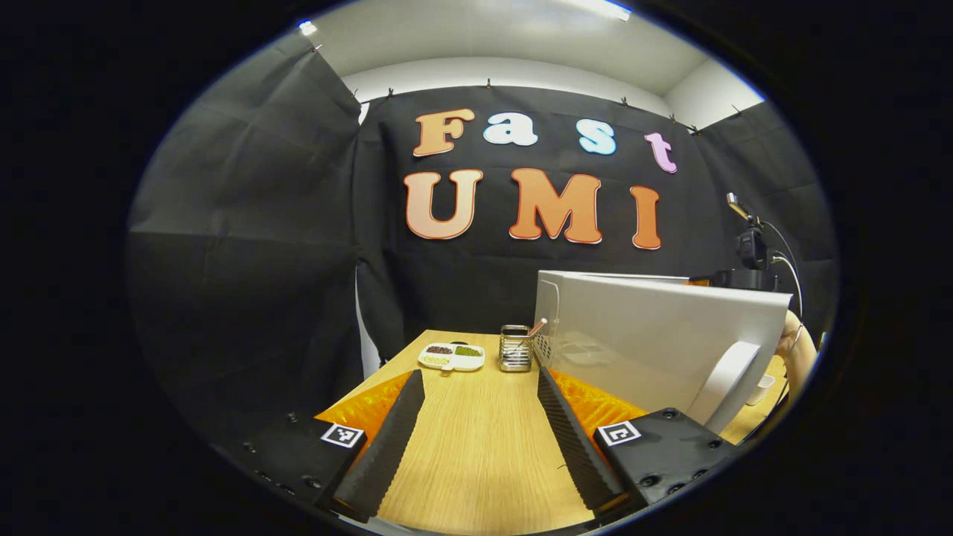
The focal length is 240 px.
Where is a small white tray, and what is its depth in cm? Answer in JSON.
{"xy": [448, 362], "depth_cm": 52.2}
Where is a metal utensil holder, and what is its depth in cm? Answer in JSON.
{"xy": [514, 341], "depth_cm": 54.9}
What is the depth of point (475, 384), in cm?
44.0
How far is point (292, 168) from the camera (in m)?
0.50
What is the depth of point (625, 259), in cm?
83.1
